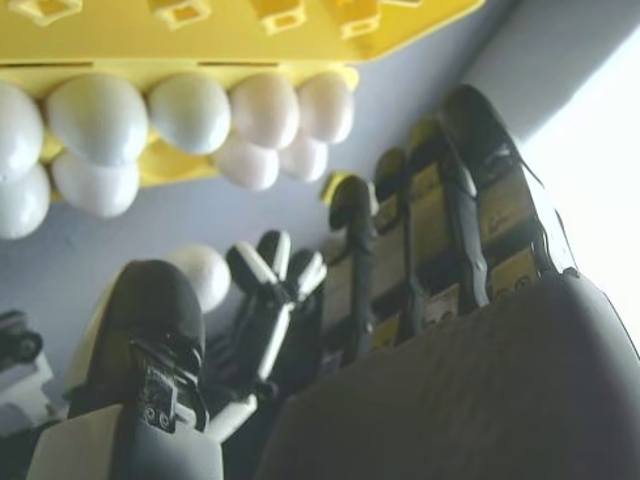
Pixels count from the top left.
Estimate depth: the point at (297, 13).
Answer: About 17.4 centimetres
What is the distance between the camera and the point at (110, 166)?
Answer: About 19.5 centimetres
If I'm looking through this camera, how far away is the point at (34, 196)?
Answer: About 20.0 centimetres
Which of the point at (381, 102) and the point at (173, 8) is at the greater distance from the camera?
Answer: The point at (381, 102)
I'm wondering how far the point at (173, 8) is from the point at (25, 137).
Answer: About 7.7 centimetres
